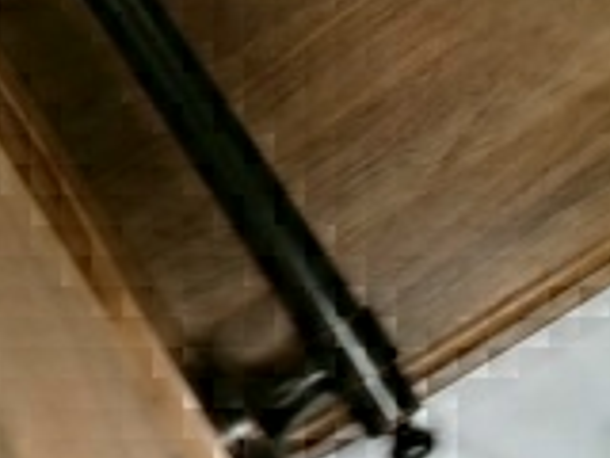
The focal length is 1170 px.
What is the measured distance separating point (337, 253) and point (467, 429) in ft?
0.28

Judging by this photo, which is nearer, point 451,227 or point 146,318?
point 146,318

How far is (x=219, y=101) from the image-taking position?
38.6 cm

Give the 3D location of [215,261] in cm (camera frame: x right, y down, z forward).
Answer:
(-3.4, 1.2, 44.9)

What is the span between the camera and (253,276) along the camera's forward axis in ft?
1.47

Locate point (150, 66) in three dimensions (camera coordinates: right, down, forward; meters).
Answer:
(-0.051, -0.053, 0.383)

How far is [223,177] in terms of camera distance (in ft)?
1.25

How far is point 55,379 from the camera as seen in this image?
429 mm

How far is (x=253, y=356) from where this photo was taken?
446mm

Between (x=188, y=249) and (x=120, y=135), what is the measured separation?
5.2 cm

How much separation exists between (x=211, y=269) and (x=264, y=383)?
0.09 metres

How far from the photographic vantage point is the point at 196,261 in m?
0.45

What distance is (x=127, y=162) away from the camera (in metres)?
0.45

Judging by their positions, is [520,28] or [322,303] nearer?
[322,303]

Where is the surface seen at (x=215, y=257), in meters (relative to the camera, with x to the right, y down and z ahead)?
(-0.034, 0.011, 0.449)

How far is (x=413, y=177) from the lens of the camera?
451 mm

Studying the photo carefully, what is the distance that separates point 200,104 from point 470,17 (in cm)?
12.9

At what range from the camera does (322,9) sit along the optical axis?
0.46 m

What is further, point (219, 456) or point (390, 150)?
point (390, 150)

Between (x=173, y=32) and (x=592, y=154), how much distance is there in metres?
0.17

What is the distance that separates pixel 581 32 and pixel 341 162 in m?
0.10
